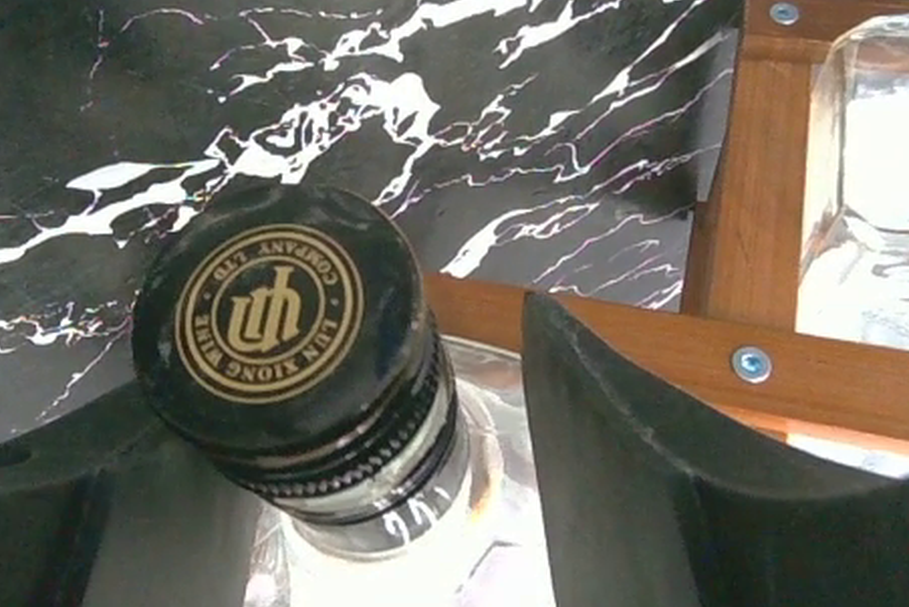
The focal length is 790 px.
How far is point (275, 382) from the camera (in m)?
0.07
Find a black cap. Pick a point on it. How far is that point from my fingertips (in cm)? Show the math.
Where the fingertips would meet: at (400, 304), depth ≈ 14.9 cm
Black cap: at (289, 353), depth ≈ 7.3 cm
Forward = object depth - fingertip depth = 7.3 - 14.9 = -7.6 cm
Right of the fingertips ≈ -1.0 cm
Down from the fingertips ≈ -0.5 cm
Straight-line distance = √(forward² + right² + down²) = √((-7.6)² + (-1.0)² + (-0.5)²) = 7.7 cm
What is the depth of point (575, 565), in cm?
9.8
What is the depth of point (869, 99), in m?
0.18
